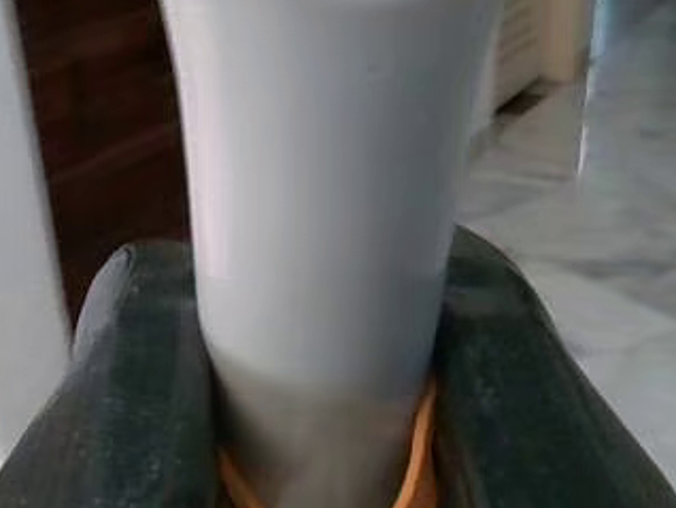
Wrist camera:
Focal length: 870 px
Input: Does the point at (1, 62) sit beyond the 20 in mark from the camera? Answer yes or no.
Output: yes
Input: Find the distance between the point at (468, 402) and the camera. Use inches. A rough figure will do.
Output: Maybe 3 in.
Input: is the point at (381, 307) more distant from the lens than the point at (13, 339)
Answer yes or no.
Output: no
Input: Measure the straight-line distance from the point at (1, 283) to the point at (226, 285). Use inches. A rough figure will do.
Output: Approximately 39 in.
Input: Give me the depth of the point at (1, 283). Use inches. A rough figure will do.
Output: Roughly 39 in from the viewpoint.
Input: Given 4.9 in, is the point at (217, 158) nearer the camera than that? Answer yes or no.
Output: yes
